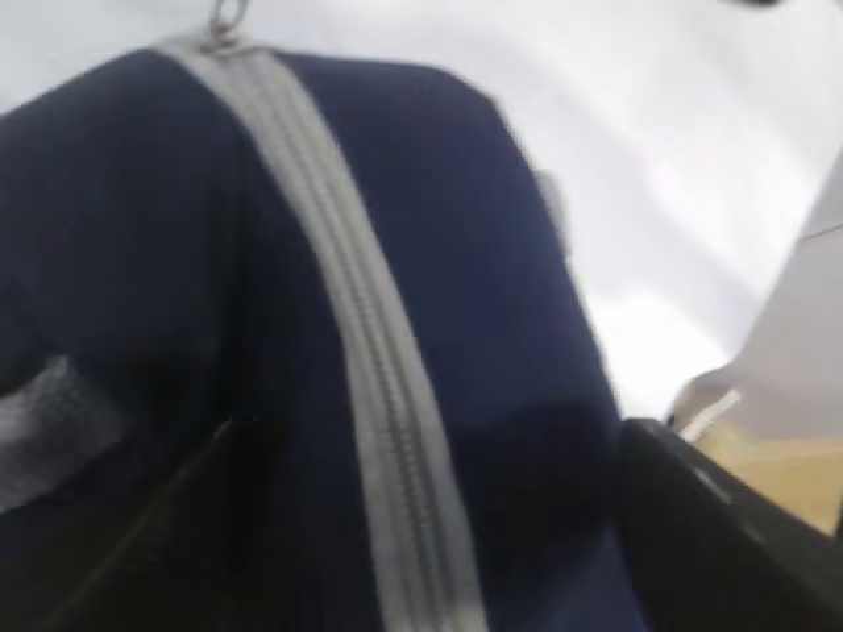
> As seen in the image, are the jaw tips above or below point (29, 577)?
above
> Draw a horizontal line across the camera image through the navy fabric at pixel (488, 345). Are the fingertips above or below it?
below
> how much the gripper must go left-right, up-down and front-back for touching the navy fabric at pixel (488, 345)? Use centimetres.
right: 0.9; up: 2.7; back: 0.4
